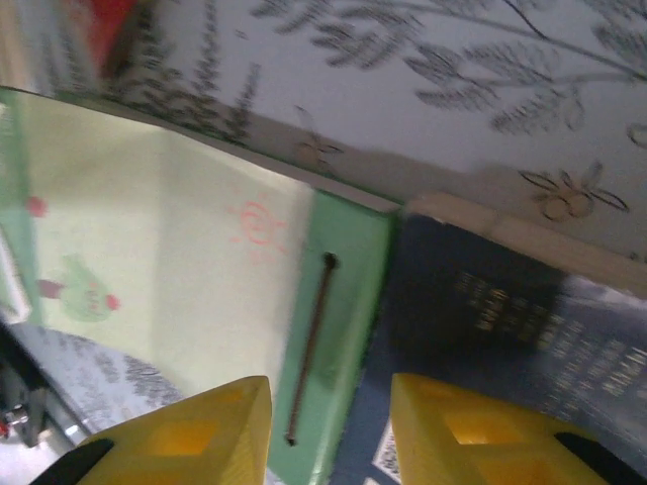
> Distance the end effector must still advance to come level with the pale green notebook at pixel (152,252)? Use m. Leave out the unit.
0.049
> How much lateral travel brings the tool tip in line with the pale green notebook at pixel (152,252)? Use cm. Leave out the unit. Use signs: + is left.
5.9
